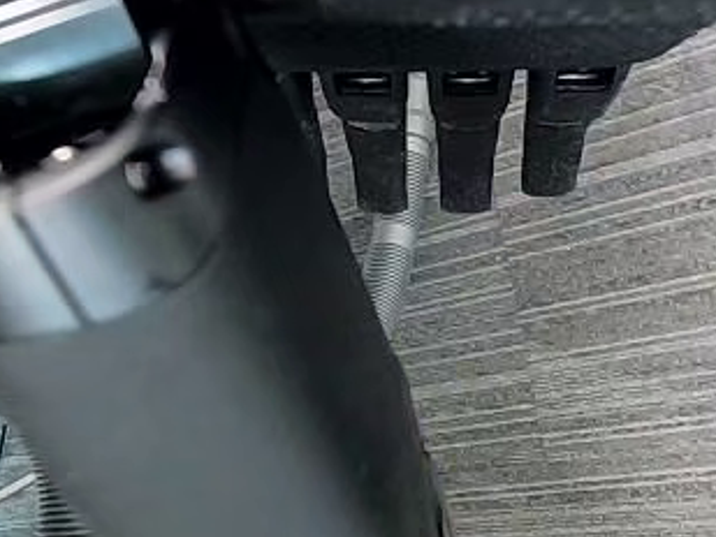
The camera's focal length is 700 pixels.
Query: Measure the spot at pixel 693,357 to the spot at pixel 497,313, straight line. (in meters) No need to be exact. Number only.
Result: 0.19
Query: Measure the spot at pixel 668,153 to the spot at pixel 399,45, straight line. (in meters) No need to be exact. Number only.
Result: 0.57
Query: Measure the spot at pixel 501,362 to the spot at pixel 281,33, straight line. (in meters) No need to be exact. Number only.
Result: 0.61
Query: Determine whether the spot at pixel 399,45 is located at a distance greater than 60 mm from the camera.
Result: Yes.
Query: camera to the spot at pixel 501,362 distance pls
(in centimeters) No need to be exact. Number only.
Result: 67
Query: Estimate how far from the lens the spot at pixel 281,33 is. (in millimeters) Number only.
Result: 91
